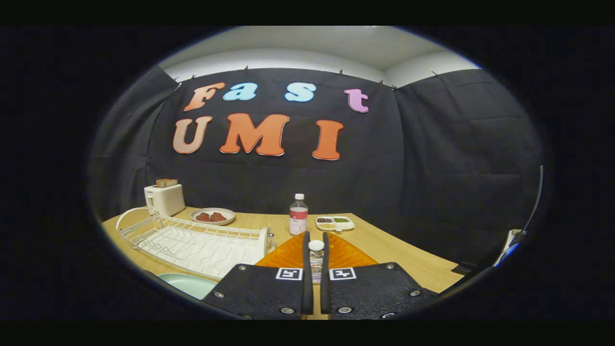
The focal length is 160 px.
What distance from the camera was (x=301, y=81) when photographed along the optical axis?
72.4 cm

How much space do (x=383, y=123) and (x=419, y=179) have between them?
436 millimetres

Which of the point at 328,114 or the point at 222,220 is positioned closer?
the point at 222,220

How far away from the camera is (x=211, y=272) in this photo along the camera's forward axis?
0.224m

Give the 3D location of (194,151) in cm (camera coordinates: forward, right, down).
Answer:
(63.6, -59.2, -16.6)

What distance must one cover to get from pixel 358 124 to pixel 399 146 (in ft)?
1.035

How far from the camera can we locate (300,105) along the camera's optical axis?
2.391 ft

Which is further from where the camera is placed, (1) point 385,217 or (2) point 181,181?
(1) point 385,217

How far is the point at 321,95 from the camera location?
2.453 ft

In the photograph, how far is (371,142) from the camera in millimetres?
815

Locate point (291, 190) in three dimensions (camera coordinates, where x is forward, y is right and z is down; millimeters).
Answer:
(742, -89, 58)

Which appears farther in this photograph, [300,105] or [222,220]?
[300,105]

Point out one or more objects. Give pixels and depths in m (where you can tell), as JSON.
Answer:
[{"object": "ribbed orange basket", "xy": [293, 254]}, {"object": "wooden table", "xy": [399, 250], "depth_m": 0.368}, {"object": "clear plastic bottle", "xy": [298, 214]}, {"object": "white wire dish rack", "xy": [191, 242]}, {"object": "pale green plate", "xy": [189, 283]}]

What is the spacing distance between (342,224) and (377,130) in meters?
0.638

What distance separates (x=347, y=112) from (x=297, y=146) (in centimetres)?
36.3

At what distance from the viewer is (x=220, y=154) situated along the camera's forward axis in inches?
26.24

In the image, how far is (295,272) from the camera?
6.8 cm

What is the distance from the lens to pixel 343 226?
56.4 centimetres
